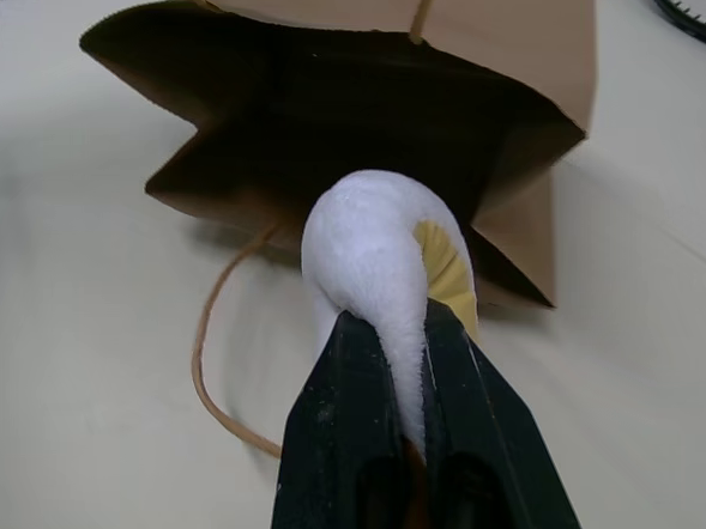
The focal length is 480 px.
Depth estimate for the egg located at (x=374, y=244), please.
The camera's distance to the egg located at (x=374, y=244) comes out to 8.8cm.
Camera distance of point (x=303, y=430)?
The z-distance from the camera to point (x=303, y=430) is 6.3cm.
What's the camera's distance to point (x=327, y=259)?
Point (x=327, y=259) has a depth from the camera of 9.4cm.
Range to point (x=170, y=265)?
Point (x=170, y=265) is at a depth of 23.0cm.
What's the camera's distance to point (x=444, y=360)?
From the look of it, point (x=444, y=360) is 6.7cm from the camera.
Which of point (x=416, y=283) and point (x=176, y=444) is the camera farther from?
Comparing point (x=416, y=283) with point (x=176, y=444), the object at greater depth is point (x=176, y=444).
